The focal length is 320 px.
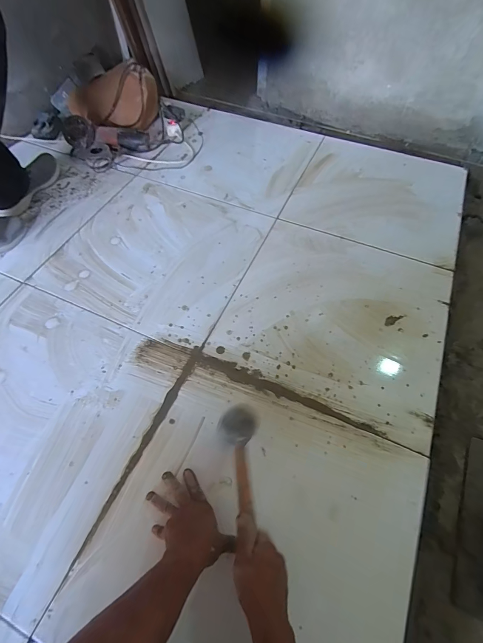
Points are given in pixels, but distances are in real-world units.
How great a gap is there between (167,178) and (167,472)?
91.4cm

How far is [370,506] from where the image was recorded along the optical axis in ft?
1.812

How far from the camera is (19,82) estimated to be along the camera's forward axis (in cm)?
113.7

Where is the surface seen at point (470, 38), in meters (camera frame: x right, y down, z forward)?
(0.718, -0.888, 0.992)

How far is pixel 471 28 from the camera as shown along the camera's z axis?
976mm

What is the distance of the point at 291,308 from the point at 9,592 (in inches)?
28.49

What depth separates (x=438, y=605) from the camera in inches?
20.30

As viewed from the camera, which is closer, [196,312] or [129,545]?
[129,545]

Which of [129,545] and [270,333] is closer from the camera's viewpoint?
[129,545]

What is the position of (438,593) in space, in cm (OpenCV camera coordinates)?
(32.6, 45.2, 52.3)

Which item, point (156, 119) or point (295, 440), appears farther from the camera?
point (156, 119)

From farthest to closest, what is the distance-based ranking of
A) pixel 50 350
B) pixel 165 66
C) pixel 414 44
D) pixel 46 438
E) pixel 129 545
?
pixel 165 66, pixel 414 44, pixel 50 350, pixel 46 438, pixel 129 545

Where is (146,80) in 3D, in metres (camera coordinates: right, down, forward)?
(-0.331, -0.847, 1.107)

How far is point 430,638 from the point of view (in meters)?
0.493

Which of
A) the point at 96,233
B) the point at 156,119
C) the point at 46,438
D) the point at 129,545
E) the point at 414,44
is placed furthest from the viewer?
the point at 156,119

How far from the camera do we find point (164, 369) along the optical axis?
0.691 metres

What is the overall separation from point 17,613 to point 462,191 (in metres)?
1.471

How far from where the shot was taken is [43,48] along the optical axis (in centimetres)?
116.4

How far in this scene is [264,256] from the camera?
86.9 centimetres

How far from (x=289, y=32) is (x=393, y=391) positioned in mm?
1306

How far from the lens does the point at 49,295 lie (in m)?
0.804

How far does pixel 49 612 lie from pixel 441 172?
1.493m

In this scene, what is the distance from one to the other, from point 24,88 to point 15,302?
92.0 cm
